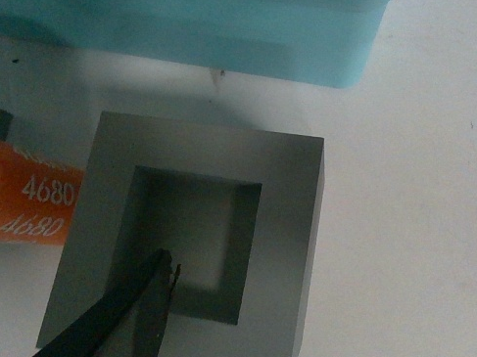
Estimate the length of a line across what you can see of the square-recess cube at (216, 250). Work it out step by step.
Real span ~ 9.5 cm
Edge pixels: (73, 219), (309, 271)
Span in pixels = sqrt((309 - 73)**2 + (271 - 219)**2) = 242 px
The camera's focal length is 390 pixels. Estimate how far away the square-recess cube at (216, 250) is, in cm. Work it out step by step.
Distance = focal length * real span / span in pixels = 390 * 9.5 / 242 = 15.3 cm
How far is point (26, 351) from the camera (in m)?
0.216
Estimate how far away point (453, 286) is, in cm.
20.5
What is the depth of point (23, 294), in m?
0.221
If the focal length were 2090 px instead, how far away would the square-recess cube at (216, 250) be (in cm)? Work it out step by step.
Distance = focal length * real span / span in pixels = 2090 * 9.5 / 242 = 82.0 cm
